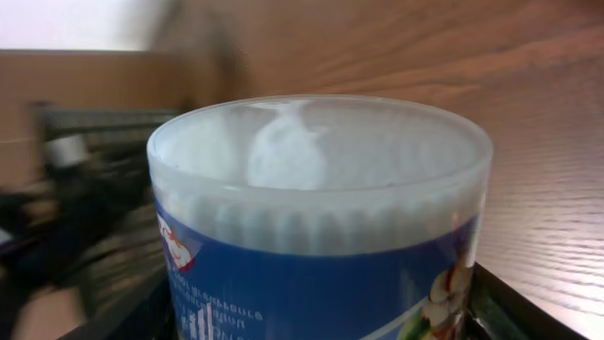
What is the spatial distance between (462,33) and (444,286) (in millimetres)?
245

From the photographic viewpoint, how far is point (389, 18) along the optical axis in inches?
12.18

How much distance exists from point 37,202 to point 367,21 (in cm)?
43.2

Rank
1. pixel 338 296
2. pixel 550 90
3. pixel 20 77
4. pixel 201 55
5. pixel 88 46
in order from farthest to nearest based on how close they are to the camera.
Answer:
pixel 88 46 → pixel 20 77 → pixel 201 55 → pixel 550 90 → pixel 338 296

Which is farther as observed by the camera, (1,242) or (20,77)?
(20,77)

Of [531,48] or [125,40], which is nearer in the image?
[531,48]

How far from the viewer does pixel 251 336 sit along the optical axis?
0.219 ft

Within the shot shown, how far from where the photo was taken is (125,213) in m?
0.461

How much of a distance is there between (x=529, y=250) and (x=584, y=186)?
6.1 cm

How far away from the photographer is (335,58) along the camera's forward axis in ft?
1.234

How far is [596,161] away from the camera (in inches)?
8.11

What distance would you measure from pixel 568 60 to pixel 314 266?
0.235m

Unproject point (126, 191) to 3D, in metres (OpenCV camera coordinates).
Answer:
(-0.229, 0.028, 0.456)

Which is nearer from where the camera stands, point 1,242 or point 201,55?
point 1,242

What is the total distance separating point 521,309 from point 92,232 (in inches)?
19.12

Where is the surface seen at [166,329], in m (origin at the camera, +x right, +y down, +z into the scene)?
(-0.033, 0.039, 0.085)

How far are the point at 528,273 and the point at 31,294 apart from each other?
0.496 m

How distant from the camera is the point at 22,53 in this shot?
779 mm

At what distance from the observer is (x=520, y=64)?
9.02 inches

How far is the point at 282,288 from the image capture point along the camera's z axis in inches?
2.56

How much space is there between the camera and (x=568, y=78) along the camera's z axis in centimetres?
20.9

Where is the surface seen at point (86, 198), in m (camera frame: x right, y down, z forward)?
(-0.271, 0.036, 0.439)

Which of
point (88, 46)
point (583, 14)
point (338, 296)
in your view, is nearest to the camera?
point (338, 296)
